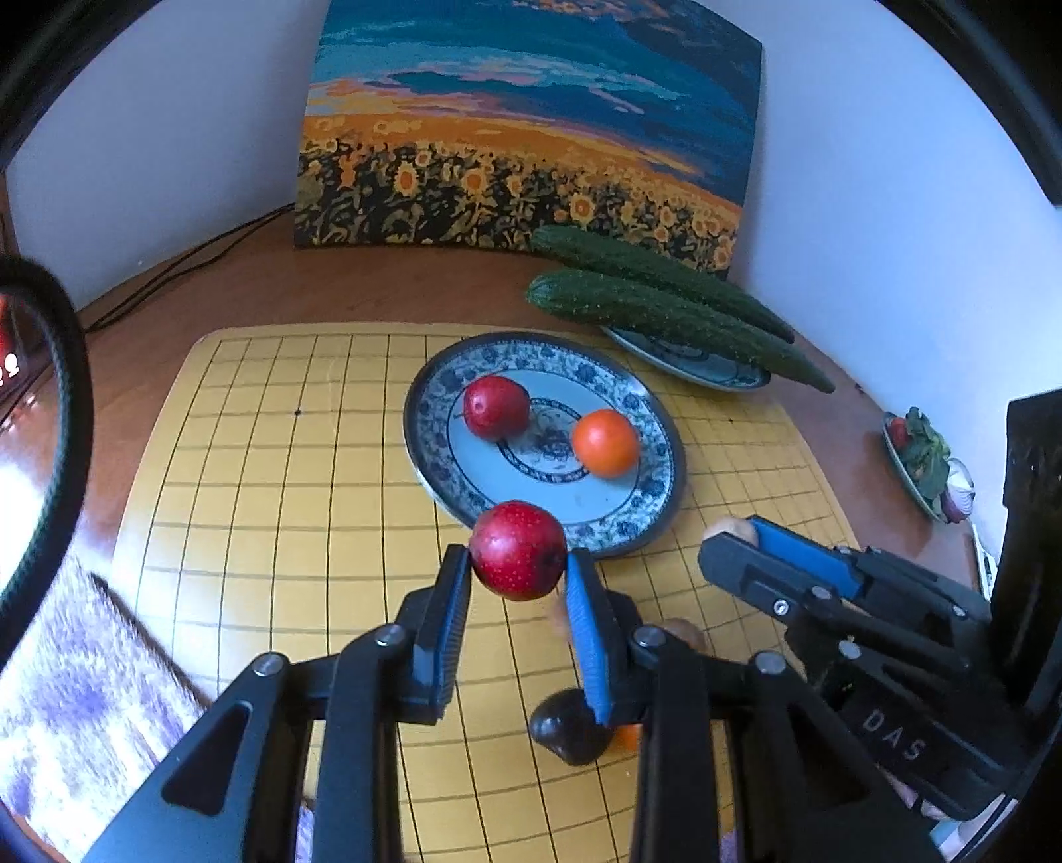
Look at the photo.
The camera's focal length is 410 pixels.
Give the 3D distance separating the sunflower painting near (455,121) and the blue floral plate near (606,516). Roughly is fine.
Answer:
14 inches
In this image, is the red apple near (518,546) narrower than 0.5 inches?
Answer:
no
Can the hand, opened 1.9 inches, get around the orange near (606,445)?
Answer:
yes
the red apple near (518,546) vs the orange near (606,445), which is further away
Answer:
the orange
